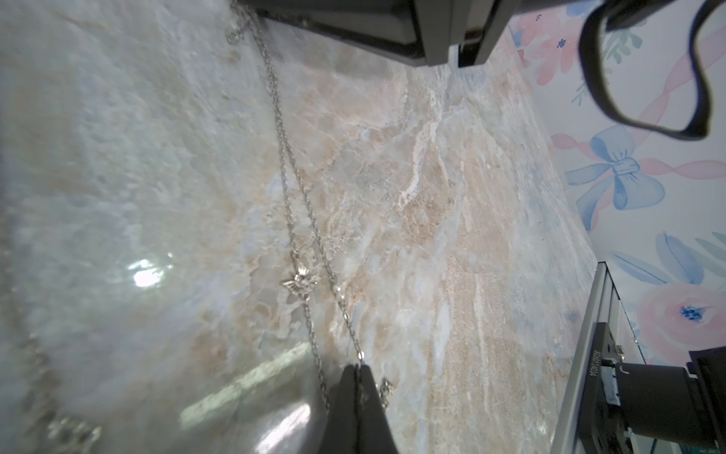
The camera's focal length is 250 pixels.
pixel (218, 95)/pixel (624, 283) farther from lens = pixel (624, 283)
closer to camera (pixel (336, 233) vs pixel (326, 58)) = pixel (336, 233)
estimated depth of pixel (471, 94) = 10.3 inches
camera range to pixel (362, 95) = 5.9 inches
